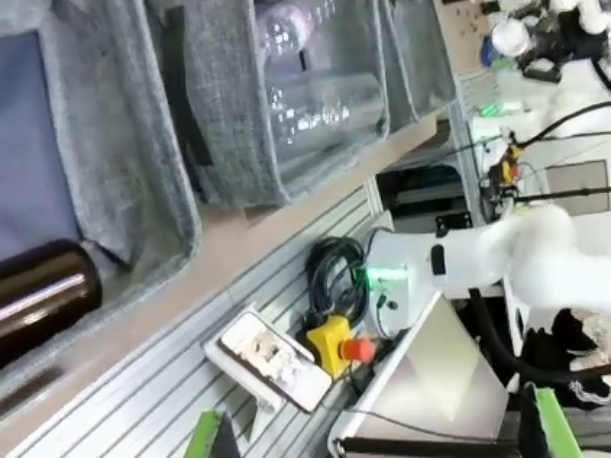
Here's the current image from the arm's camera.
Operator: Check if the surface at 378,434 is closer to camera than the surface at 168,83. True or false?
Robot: False.
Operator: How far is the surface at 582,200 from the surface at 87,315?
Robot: 2641mm.
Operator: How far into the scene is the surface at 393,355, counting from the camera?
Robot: 966mm.
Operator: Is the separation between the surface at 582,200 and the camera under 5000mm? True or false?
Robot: True.
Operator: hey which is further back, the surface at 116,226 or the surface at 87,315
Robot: The surface at 116,226.
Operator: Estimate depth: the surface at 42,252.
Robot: 279mm.
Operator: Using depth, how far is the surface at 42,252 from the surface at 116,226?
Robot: 86mm.
